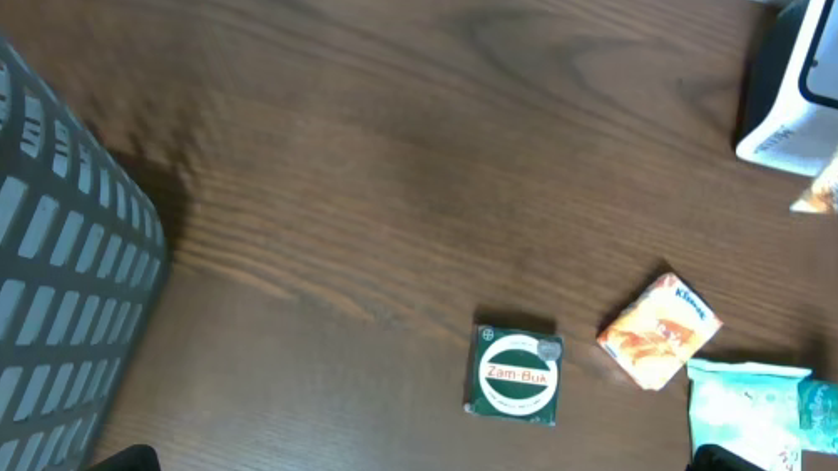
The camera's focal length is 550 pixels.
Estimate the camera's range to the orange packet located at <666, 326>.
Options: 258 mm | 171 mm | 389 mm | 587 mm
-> 389 mm
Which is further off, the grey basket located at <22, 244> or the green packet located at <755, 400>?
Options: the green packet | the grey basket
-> the green packet
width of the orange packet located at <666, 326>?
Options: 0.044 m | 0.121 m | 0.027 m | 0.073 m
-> 0.073 m
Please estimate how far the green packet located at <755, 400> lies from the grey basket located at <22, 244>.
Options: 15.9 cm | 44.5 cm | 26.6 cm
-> 44.5 cm
